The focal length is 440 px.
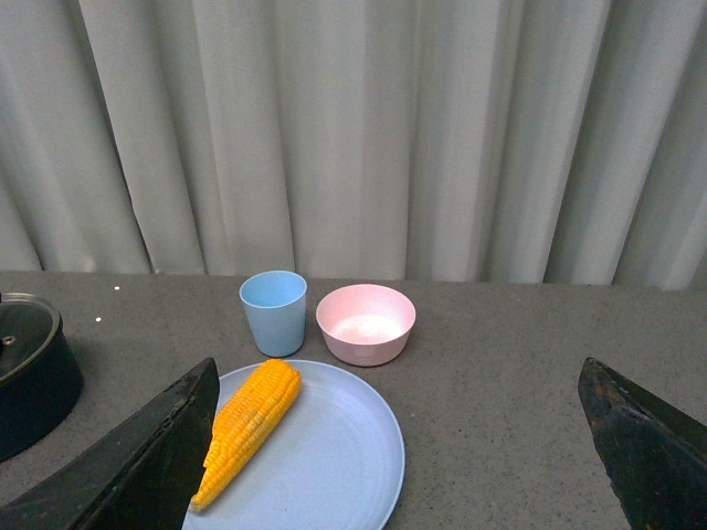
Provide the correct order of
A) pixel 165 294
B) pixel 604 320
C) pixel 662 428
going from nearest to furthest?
pixel 662 428 → pixel 604 320 → pixel 165 294

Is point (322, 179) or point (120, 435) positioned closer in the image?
point (120, 435)

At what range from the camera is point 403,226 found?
0.643 m

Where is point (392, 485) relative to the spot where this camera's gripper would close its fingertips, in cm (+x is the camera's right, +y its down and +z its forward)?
(2.4, 15.4, 25.9)

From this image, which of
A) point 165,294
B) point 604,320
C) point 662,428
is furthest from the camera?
point 165,294

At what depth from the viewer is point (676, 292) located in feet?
2.104

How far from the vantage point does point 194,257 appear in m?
0.675

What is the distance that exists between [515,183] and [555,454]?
1.205ft

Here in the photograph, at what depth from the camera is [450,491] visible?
1.229 ft

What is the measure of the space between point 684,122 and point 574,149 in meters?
0.127

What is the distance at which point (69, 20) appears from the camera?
0.508 metres

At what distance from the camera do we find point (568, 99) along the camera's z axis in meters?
0.533

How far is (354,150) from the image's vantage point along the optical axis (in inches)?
22.34

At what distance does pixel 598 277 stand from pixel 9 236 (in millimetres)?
902

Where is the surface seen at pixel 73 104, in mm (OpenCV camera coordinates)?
(-352, -209, 547)

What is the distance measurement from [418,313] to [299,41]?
14.57 inches

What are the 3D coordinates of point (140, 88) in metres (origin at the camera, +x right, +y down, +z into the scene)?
(-0.256, -0.218, 0.524)

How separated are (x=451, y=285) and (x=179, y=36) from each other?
19.14 inches

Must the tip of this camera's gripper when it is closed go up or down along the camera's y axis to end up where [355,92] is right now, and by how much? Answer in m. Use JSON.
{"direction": "up", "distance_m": 0.237}

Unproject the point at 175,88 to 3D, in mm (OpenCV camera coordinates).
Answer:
(-227, -231, 554)

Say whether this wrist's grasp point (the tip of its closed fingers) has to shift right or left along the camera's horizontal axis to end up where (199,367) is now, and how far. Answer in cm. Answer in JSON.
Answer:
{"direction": "left", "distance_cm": 4.1}

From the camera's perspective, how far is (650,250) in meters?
0.649

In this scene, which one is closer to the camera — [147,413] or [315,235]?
[147,413]

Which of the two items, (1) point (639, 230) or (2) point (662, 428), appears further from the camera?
(1) point (639, 230)

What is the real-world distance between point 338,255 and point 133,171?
301 millimetres

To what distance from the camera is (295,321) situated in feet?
1.651

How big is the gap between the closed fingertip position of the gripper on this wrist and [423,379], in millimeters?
410
